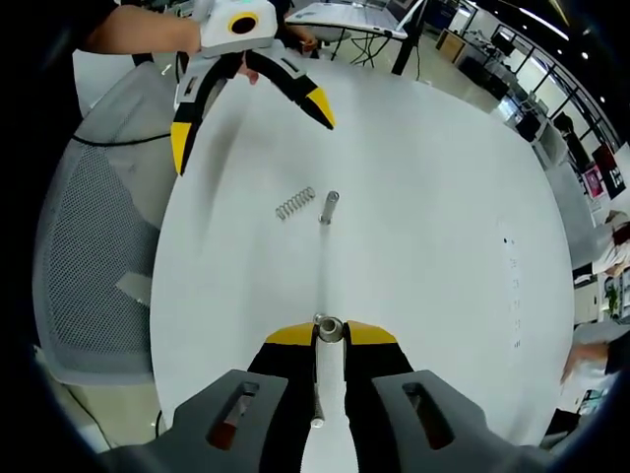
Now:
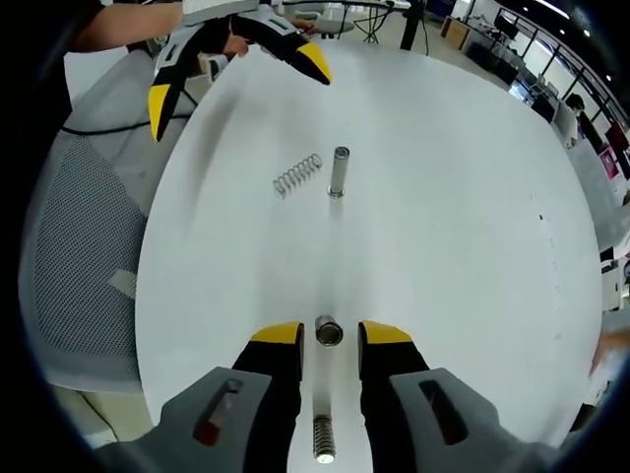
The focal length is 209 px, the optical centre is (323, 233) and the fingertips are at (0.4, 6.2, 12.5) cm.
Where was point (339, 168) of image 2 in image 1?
[330, 206]
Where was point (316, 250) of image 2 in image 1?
[308, 267]
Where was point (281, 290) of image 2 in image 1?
[279, 298]
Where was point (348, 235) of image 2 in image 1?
[334, 254]
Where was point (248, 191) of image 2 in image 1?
[253, 216]
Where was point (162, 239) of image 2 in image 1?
[177, 252]
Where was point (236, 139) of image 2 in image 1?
[241, 166]
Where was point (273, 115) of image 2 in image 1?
[274, 145]
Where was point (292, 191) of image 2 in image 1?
[290, 217]
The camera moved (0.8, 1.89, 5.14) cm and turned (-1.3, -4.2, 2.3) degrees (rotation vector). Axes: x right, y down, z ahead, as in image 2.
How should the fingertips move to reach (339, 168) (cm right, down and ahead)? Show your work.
Match in image 1: (330, 206)
Lens distortion: too large to triangulate
Depth ~ 15.8 cm
Right of the camera ~ 1.2 cm
Down from the camera ~ -5.1 cm
From the fingertips = (right, down, depth) - fingertips = (1.2, -5.1, 15.8) - (0.4, 6.2, 12.5) = (0.8, -11.3, 3.3) cm
Would the fingertips close on that exact spot? no
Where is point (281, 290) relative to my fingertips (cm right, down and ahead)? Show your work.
Match in image 1: (279, 298)
Lens distortion: small
With the camera's turn undone = (279, 298) rotated by (1.3, 4.2, -2.3) degrees = (298, 293)
Parallax in x = 298 - 281 = 17 px
Pixels from centre = 298 - 323 = -25 px
Depth = (focal length * move right - pixels from centre * move ahead) / parallax = (209 * 0.8 - (-25) * 5.14) / 17 = (167.2 - (-128.5)) / 17 = 295.7 / 17 = 17.4 cm
Right of the camera ~ -3.7 cm
Down from the camera ~ 5.0 cm
From the fingertips = (right, down, depth) - fingertips = (-3.7, 5.0, 17.4) - (0.4, 6.2, 12.5) = (-4.1, -1.2, 4.9) cm
Would the fingertips close on that exact spot? no
